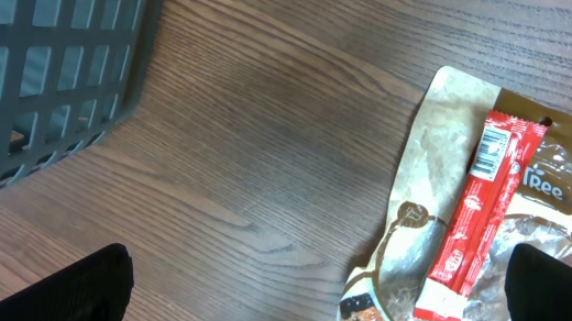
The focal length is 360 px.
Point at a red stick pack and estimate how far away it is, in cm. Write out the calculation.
Location: (513, 135)
Endpoints: (455, 211), (497, 229)
Size in pixels = √((497 - 455)² + (229 - 211)²) = 46 px
Physical size ≈ 2.8 cm
Distance from the camera = focal length · physical size / size in pixels = 360 · 2.8 / 46 = 21.9 cm
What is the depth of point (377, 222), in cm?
28.6
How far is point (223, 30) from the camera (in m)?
0.28
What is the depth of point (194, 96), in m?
0.29
